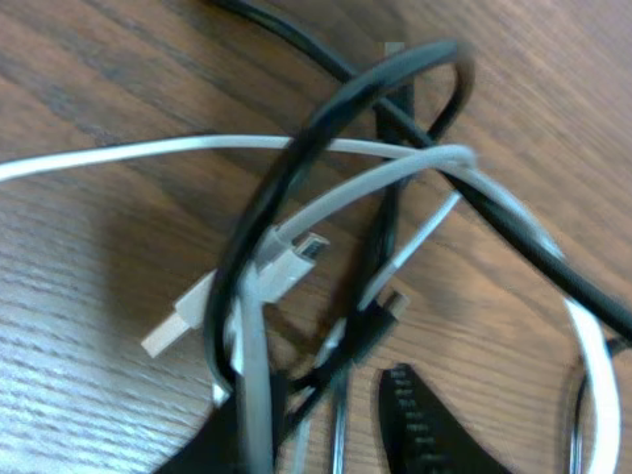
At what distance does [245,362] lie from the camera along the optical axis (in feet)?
0.278

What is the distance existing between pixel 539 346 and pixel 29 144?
7.48 inches

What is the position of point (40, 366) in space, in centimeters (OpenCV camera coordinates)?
(-7.1, 3.4, 11.3)

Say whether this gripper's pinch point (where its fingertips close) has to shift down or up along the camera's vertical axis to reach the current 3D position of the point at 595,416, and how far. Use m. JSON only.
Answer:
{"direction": "down", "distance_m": 0.048}

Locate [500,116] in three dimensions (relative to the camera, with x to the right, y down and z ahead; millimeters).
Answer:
(72, -47, 162)

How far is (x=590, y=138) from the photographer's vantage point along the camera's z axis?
18.0cm

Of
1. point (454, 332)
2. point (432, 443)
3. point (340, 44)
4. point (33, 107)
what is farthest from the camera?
point (454, 332)

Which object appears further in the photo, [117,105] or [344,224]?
[344,224]

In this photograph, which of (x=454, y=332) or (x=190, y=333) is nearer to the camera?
(x=190, y=333)

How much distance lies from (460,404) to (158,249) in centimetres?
12.2

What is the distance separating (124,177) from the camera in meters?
0.118

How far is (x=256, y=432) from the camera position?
7.3cm

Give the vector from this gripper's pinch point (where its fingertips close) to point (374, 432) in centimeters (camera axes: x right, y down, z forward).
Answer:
(1.7, 3.4, 5.3)

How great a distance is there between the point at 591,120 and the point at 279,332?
6.33 inches

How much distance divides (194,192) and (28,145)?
0.136ft

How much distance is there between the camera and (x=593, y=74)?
0.179m

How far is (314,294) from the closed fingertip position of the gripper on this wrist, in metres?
0.046

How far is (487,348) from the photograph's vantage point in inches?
6.46

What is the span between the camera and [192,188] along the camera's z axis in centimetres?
12.4

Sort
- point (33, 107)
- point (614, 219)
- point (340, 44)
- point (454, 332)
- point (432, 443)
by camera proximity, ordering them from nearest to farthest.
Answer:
point (432, 443)
point (33, 107)
point (340, 44)
point (454, 332)
point (614, 219)

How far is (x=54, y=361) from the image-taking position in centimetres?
11.3

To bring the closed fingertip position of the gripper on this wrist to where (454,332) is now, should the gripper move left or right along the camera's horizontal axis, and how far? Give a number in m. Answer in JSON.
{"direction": "right", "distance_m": 0.049}

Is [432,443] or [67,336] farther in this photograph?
[67,336]

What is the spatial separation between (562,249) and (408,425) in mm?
142

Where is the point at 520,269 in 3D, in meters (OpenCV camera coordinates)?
(0.083, 0.013, 0.168)

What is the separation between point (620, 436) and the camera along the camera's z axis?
19.4 centimetres

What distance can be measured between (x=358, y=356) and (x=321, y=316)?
18 mm
